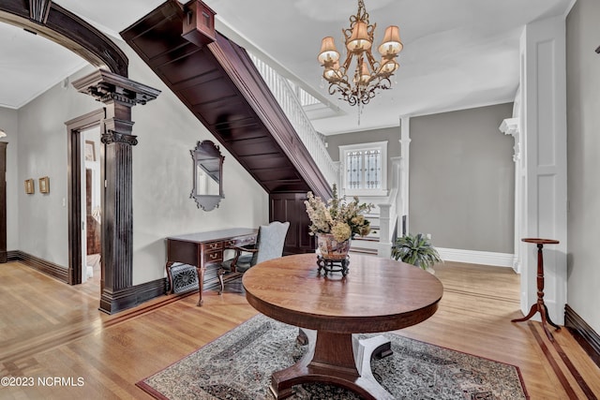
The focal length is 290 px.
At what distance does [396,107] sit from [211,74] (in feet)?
11.5

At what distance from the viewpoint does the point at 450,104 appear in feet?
16.9

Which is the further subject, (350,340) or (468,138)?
(468,138)

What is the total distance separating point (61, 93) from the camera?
13.6 ft

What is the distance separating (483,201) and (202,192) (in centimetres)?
480

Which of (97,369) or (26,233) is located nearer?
(97,369)

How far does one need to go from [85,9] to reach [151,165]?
1.54 meters

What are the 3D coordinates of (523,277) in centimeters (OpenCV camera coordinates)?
(238, 83, 306)

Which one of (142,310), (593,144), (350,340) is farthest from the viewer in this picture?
(142,310)

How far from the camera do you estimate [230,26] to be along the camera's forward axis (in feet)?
9.40

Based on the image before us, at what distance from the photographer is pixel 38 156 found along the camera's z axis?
4668mm

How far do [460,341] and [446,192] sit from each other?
3.68m

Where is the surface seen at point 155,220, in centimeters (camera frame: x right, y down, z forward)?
(-172, 25, 342)

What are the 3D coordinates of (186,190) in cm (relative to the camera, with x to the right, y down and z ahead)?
(-149, -12, 376)

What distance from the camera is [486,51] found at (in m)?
3.36

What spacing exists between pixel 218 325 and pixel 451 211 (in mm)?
4686

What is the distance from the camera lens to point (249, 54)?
3588 millimetres

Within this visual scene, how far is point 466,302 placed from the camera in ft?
11.0

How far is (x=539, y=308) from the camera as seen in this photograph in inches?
105

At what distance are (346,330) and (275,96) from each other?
3271mm

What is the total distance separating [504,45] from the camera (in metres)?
3.23

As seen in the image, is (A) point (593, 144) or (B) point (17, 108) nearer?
(A) point (593, 144)

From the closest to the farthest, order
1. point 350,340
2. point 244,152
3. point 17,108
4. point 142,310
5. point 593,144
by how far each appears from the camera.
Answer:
point 350,340, point 593,144, point 142,310, point 244,152, point 17,108
